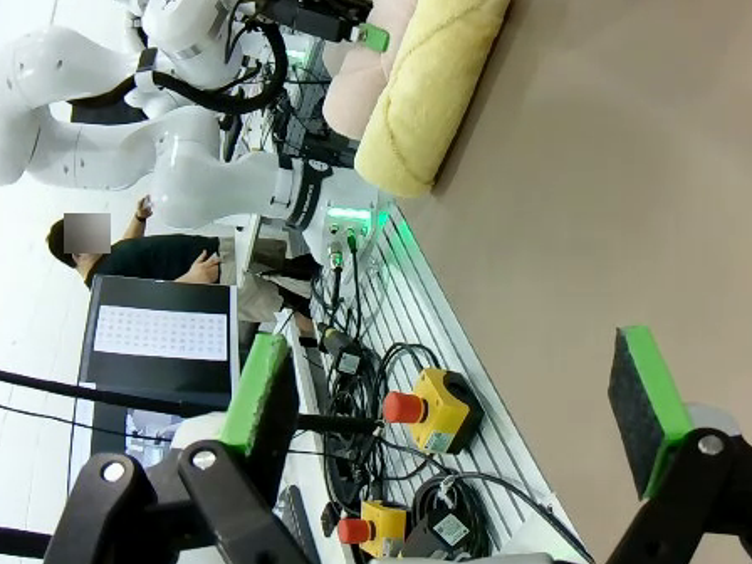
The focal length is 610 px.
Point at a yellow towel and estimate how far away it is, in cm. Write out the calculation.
Pixel: (457, 17)
Edge pixels: (397, 60), (471, 90)
Size in the image = √((471 - 397)² + (90 - 60)²) = 80 px
Physical size ≈ 7.2 cm
Distance = focal length · physical size / size in the image = 610 · 7.2 / 80 = 54.9 cm
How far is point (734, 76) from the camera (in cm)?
29.8
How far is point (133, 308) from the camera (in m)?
1.253
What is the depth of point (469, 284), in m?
0.492
